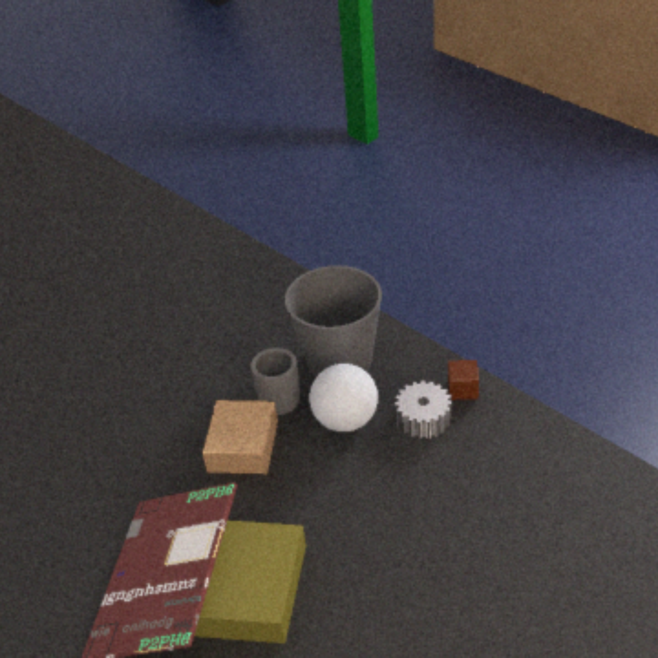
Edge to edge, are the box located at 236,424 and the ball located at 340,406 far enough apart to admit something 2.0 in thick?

nope

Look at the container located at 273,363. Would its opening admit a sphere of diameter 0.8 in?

yep

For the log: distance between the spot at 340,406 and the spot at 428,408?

around 3.3 in

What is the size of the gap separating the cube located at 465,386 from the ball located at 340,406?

around 2.8 in

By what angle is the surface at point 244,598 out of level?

around 0°

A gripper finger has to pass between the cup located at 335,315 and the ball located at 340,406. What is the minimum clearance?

around 0.5 in

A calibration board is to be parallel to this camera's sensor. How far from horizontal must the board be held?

around 48°

